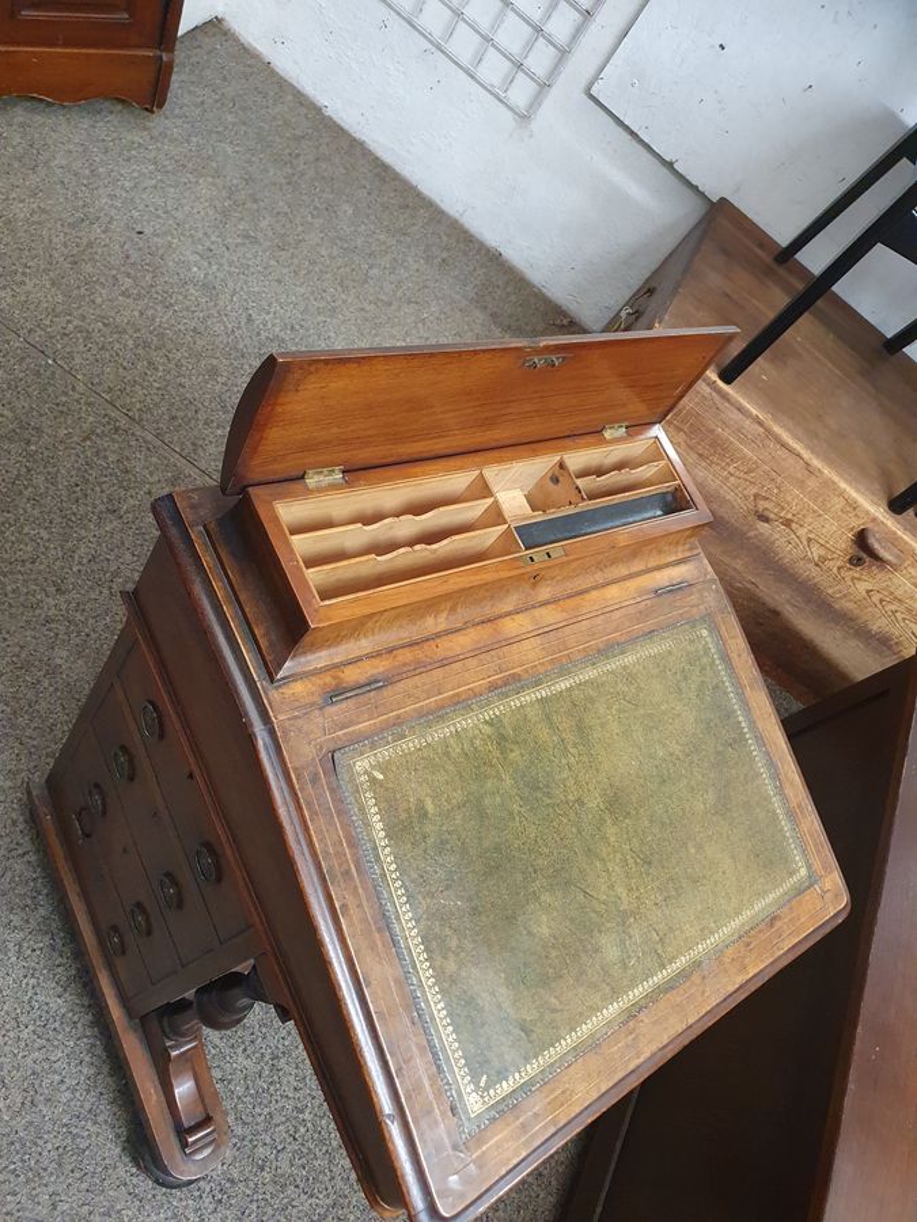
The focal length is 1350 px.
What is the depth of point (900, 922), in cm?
172.9
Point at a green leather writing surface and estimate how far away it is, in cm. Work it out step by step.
Location: (571, 854)
Endpoints: (420, 1017), (734, 675)
Span in the image = sqrt((734 - 420)**2 + (1017 - 675)**2) = 464 px
True span ~ 46.5 cm
Depth = focal length * true span / span in the image = 1350 * 46.5 / 464 = 135.3 cm
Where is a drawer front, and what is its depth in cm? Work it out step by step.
Location: (181, 793)
Endpoints: (129, 655), (232, 937)
Span in the image = sqrt((232 - 129)**2 + (937 - 655)**2) = 300 px
True span ~ 30.9 cm
Depth = focal length * true span / span in the image = 1350 * 30.9 / 300 = 139.1 cm
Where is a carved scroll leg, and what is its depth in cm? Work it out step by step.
Location: (146, 1047)
Endpoints: (29, 792), (203, 1175)
Span in the image = sqrt((203 - 29)**2 + (1175 - 792)**2) = 421 px
True span ~ 52.4 cm
Depth = focal length * true span / span in the image = 1350 * 52.4 / 421 = 168.0 cm
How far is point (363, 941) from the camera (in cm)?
120.0
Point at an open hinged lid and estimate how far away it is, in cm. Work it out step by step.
Location: (453, 401)
Endpoints: (228, 437), (734, 331)
Span in the image = sqrt((734 - 228)**2 + (437 - 331)**2) = 517 px
True span ~ 49.1 cm
Depth = focal length * true span / span in the image = 1350 * 49.1 / 517 = 128.2 cm
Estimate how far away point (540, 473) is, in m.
1.469
